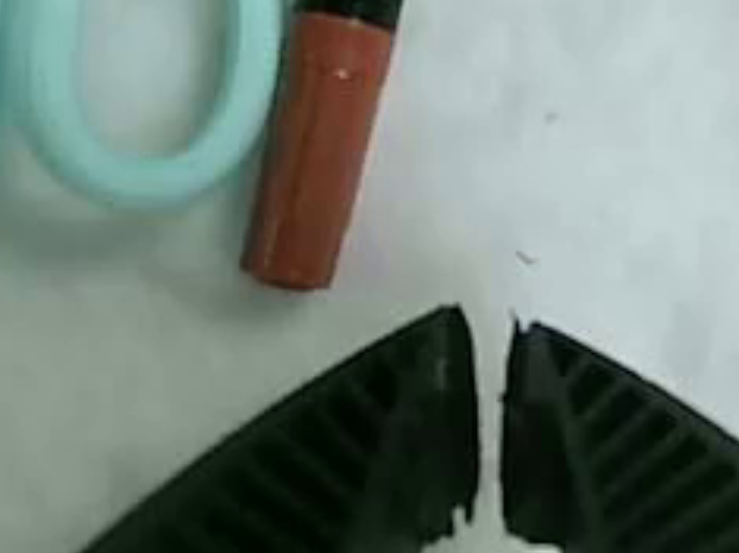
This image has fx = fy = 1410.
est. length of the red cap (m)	0.029
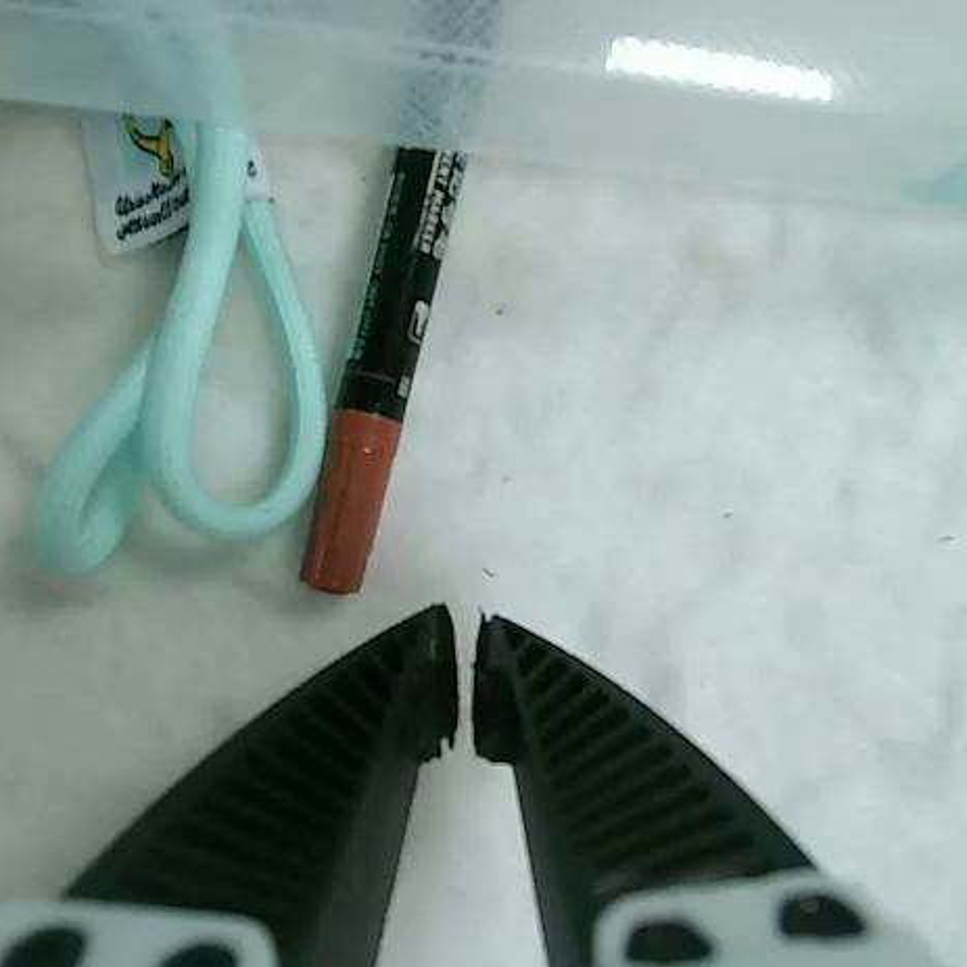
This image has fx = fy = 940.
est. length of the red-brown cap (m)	0.029
